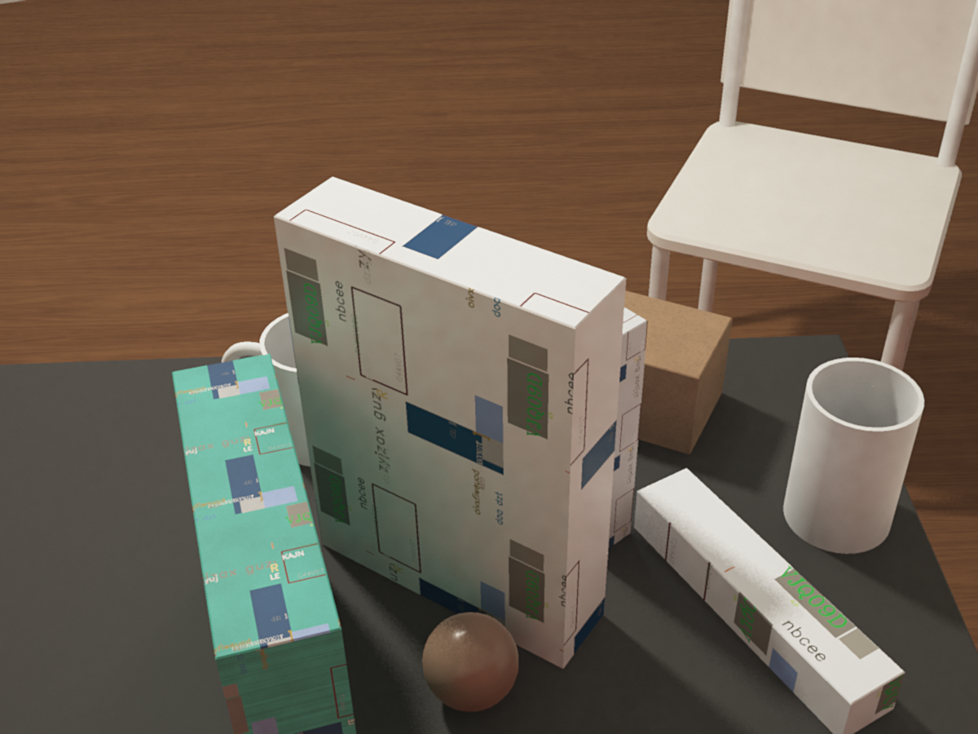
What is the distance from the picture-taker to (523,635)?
750mm

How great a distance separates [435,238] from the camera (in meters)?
0.65

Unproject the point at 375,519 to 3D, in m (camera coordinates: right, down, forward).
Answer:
(-0.072, 0.097, 0.774)

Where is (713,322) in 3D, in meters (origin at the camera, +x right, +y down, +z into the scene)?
(0.166, -0.033, 0.898)

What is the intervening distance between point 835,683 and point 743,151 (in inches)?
60.62

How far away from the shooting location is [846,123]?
124.03 inches

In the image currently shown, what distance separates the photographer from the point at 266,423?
2.198ft

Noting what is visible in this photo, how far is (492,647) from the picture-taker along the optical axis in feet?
2.28

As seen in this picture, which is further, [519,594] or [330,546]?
[330,546]

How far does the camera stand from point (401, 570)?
789 mm

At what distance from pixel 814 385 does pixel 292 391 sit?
1.163ft

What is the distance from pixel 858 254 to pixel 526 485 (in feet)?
4.34

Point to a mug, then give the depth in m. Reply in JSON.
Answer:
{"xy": [850, 458], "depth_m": 0.764}

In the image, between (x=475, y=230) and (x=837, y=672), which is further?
(x=837, y=672)

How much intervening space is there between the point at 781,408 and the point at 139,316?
6.134 ft

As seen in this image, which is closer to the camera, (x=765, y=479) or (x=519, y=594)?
(x=519, y=594)

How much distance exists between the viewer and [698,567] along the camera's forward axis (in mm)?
778

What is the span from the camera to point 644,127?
3.15 meters
